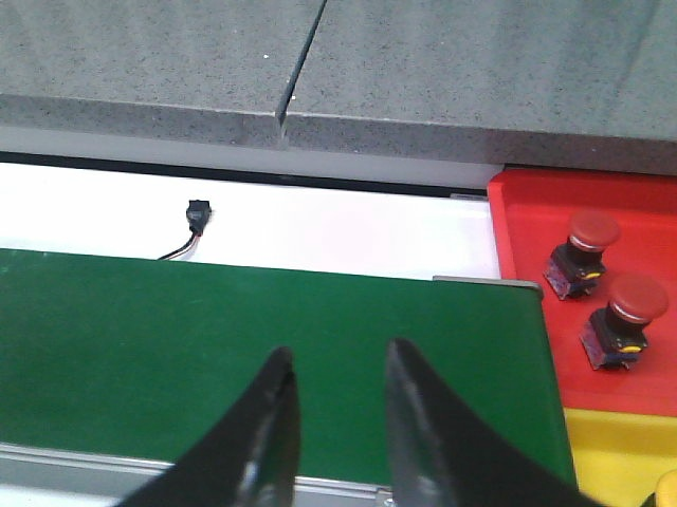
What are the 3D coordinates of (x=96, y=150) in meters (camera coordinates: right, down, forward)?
(-0.261, -0.099, 0.575)

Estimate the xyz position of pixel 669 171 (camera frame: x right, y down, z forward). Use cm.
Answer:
(30.4, -6.3, 47.9)

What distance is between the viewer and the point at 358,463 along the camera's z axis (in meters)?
0.293

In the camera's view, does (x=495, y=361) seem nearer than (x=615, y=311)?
Yes

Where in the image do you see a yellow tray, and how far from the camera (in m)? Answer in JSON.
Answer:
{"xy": [608, 455], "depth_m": 0.360}

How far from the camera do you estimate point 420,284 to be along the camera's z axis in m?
0.377

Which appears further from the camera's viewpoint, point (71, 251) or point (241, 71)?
point (241, 71)

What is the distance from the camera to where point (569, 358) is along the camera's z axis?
1.362ft

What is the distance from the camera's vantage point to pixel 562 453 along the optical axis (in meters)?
0.295

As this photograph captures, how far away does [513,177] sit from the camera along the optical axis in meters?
0.517

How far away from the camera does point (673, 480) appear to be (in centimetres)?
28.1

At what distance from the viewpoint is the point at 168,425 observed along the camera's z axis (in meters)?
0.309

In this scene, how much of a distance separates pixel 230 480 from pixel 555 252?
431mm

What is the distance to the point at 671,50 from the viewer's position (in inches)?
22.50

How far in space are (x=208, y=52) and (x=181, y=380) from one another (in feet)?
1.271

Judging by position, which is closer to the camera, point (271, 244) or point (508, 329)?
point (508, 329)

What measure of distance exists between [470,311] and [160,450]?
215 mm

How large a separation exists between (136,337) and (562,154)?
39.3 cm

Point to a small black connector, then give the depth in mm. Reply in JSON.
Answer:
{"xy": [198, 211], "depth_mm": 519}

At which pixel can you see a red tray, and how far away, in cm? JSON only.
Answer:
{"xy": [529, 222], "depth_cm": 52.1}
